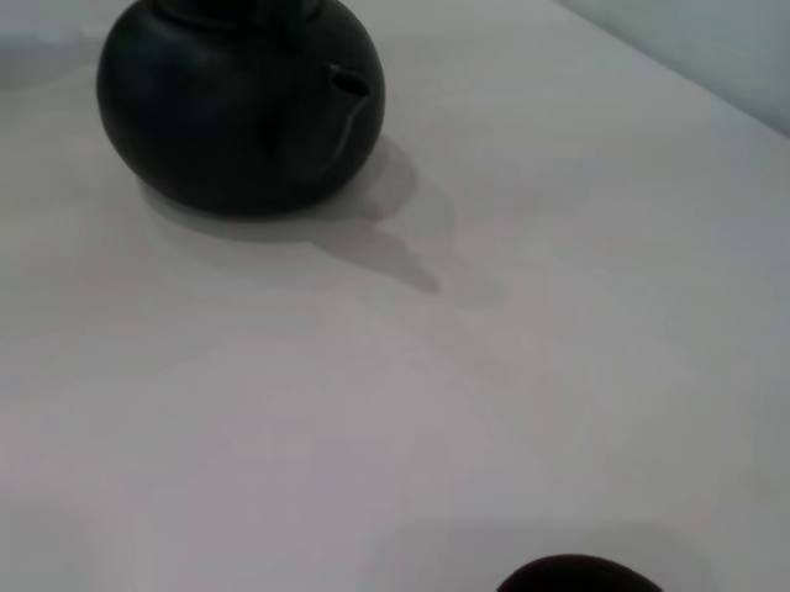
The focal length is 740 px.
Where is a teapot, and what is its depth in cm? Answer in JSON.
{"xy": [240, 106], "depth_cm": 29.7}
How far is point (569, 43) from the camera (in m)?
0.544
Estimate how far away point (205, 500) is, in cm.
22.5
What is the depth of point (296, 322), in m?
0.290
